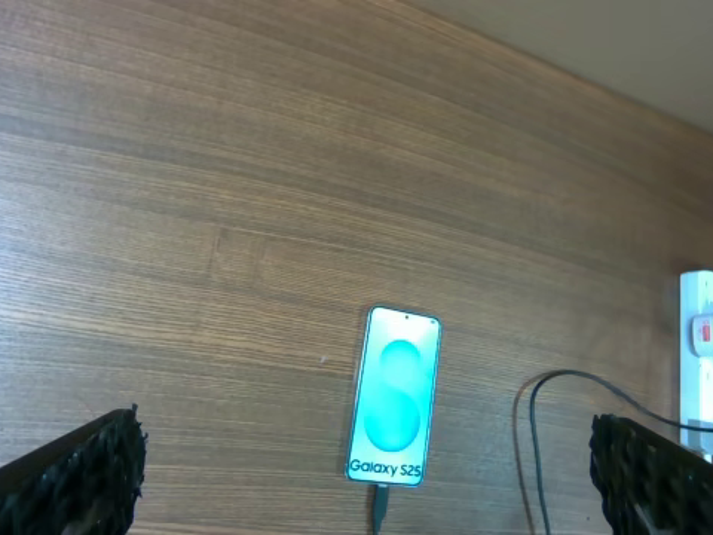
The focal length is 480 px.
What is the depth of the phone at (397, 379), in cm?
40.2
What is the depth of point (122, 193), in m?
0.374
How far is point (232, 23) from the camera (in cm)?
43.4
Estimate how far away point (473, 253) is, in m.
0.482
